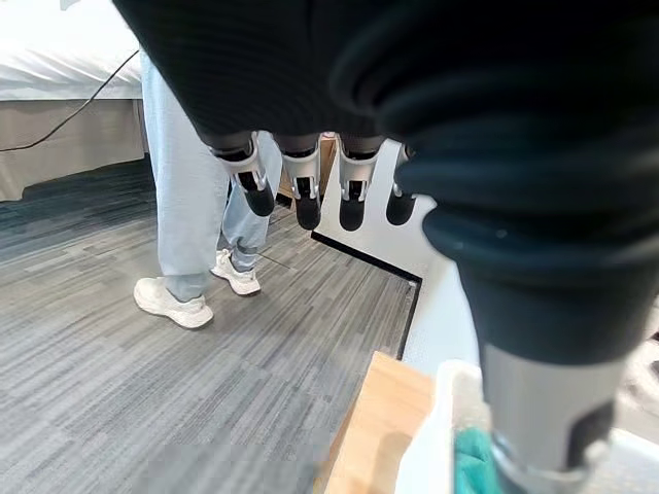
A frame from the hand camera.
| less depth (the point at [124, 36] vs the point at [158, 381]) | the point at [158, 381] |
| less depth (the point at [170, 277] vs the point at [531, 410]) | the point at [531, 410] |
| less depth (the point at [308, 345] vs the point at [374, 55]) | the point at [374, 55] |
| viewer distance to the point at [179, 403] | 74.2 centimeters |
